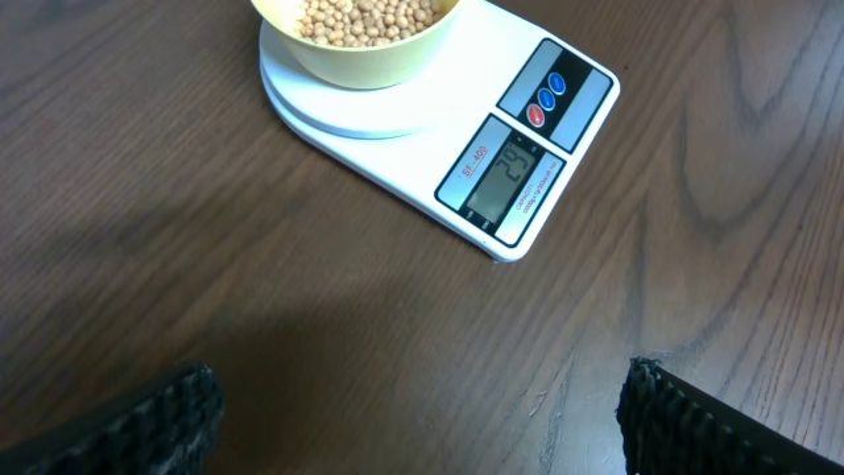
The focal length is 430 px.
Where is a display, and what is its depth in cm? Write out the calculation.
Position in the image: (508, 173)
Edges: (487, 173), (517, 192)
Apparent size = √((517 - 487)² + (192 - 173)²) = 36 px
Actual size ≈ 2.1 cm
Distance from the camera = focal length · actual size / apparent size = 430 · 2.1 / 36 = 25.1 cm
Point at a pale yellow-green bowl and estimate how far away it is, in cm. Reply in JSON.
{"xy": [373, 66], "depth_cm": 21.5}
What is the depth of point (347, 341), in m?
0.233
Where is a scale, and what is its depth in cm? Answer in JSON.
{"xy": [470, 137], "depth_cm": 25.5}
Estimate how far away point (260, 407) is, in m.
0.221
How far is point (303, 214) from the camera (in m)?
0.259
